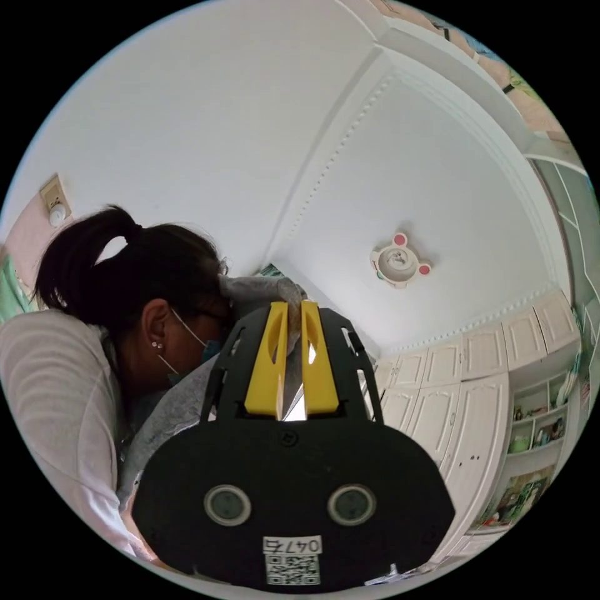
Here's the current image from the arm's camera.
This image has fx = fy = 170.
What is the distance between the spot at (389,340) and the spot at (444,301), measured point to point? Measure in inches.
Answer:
They're about 53 in apart.
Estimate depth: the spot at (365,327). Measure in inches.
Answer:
I'd estimate 126 in.
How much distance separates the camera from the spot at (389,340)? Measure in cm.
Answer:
Around 308 cm.
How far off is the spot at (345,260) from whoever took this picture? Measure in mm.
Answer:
Looks like 2551 mm.
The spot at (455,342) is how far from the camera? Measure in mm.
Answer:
That's 2008 mm.
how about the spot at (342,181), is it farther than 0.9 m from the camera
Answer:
yes
